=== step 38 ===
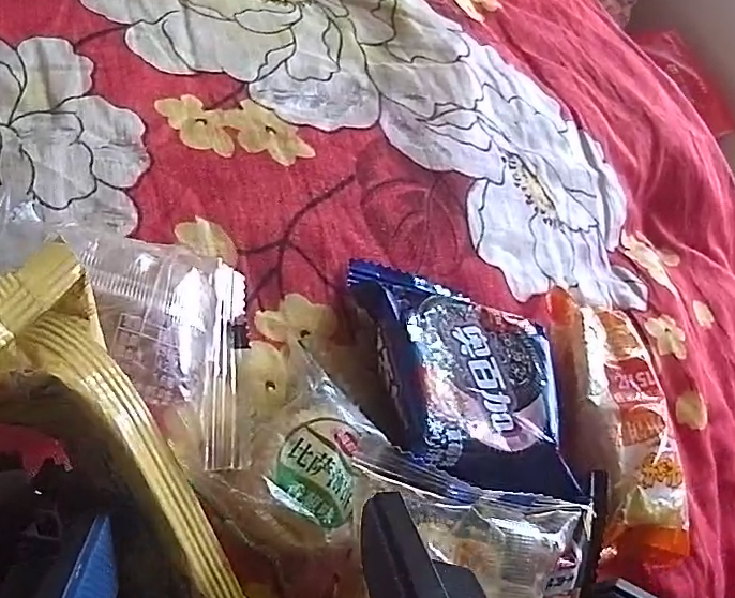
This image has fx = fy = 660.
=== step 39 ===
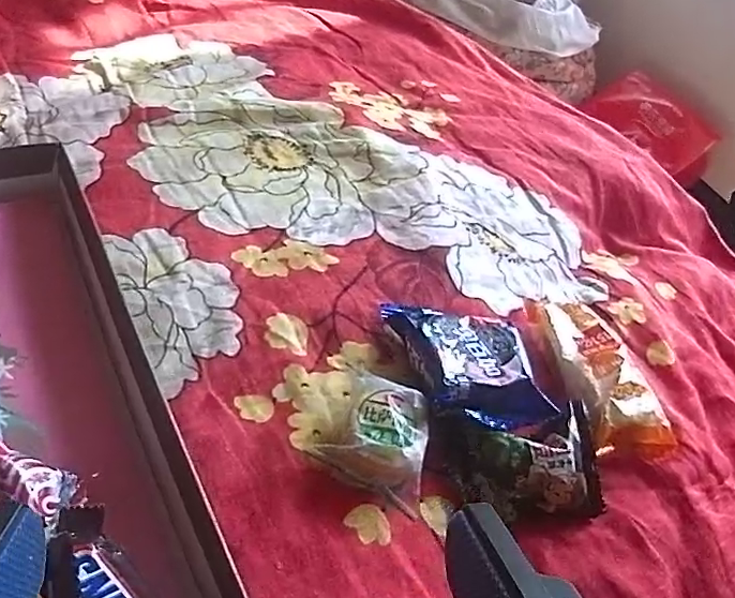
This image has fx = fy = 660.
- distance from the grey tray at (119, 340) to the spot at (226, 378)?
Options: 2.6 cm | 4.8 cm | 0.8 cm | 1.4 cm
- 4.8 cm
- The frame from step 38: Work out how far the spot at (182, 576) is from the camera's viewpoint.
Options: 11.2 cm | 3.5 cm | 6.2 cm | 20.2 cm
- 11.2 cm
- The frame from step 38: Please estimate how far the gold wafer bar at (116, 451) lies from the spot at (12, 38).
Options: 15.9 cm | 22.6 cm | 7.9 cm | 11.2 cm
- 15.9 cm
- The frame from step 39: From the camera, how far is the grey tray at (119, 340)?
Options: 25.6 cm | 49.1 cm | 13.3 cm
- 25.6 cm
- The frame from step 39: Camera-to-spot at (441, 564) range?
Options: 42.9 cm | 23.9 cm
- 23.9 cm
